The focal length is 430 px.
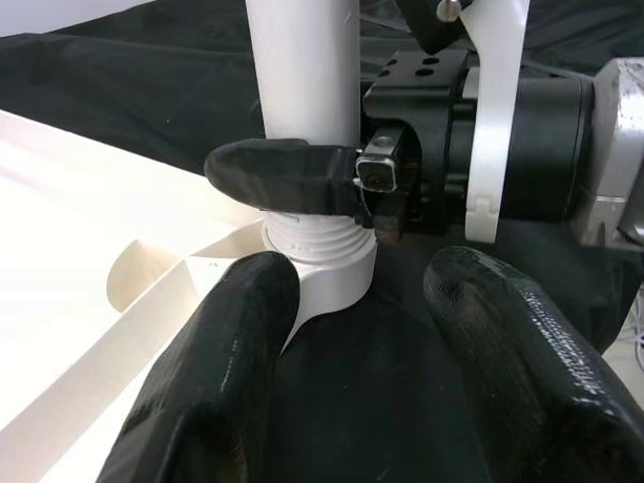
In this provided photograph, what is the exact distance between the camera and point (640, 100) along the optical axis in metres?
0.103

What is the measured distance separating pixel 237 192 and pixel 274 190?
0.019m

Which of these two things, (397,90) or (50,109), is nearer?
(397,90)

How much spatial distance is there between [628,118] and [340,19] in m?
0.084

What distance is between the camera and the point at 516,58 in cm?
10.4

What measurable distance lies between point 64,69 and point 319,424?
0.432m

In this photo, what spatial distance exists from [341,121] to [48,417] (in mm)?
141

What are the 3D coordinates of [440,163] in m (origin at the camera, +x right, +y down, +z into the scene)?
(0.035, -0.023, 0.126)

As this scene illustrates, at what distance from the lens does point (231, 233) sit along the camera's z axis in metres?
0.204

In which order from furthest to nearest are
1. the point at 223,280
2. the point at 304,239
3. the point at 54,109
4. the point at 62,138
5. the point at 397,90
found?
the point at 54,109, the point at 62,138, the point at 304,239, the point at 397,90, the point at 223,280

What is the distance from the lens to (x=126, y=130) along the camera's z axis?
0.376 meters

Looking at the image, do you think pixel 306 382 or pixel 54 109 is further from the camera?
pixel 54 109

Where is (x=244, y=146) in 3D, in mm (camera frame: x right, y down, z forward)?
(-27, -33, 149)

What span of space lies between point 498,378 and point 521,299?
0.013m

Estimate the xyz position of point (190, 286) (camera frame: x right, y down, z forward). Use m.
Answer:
(-0.057, 0.019, 0.187)

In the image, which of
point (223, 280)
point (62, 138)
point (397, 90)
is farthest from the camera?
point (62, 138)

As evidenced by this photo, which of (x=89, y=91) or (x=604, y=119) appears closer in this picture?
(x=604, y=119)

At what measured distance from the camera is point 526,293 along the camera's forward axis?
0.070m

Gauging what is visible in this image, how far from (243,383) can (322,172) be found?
0.276 feet

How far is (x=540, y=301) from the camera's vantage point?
68mm

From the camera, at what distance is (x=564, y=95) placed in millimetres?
119

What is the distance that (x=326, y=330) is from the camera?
215 millimetres

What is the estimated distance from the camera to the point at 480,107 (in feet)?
0.370
